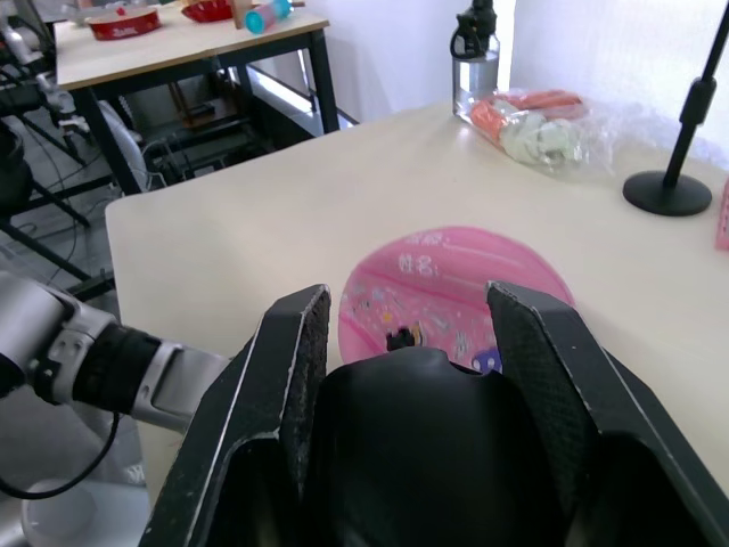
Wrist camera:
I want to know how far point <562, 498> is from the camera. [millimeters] 62 mm
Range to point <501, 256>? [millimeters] 322 mm
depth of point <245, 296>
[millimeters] 526 mm
